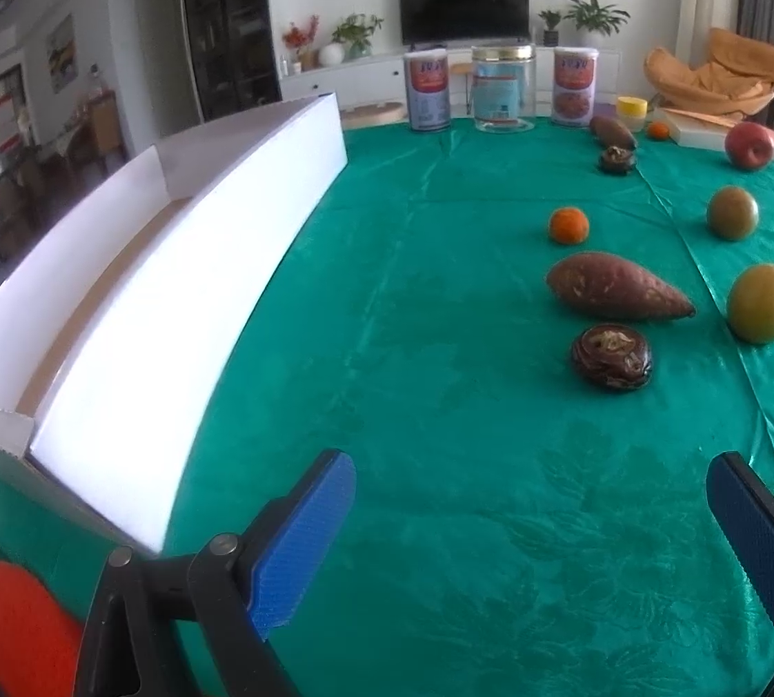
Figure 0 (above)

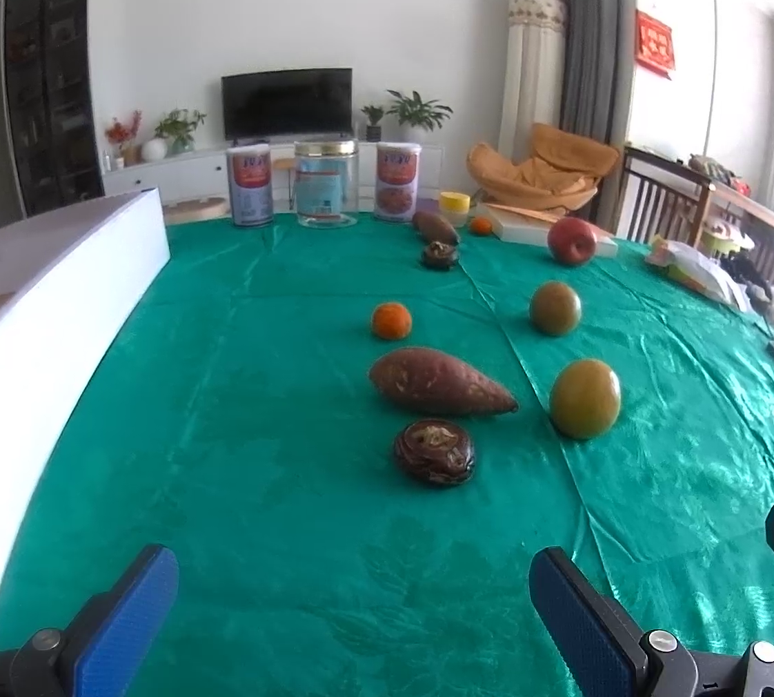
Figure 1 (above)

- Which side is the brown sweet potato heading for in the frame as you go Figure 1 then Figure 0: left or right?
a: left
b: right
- b
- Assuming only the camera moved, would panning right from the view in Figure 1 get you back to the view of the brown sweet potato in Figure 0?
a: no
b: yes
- a
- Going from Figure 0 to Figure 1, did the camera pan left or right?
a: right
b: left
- a
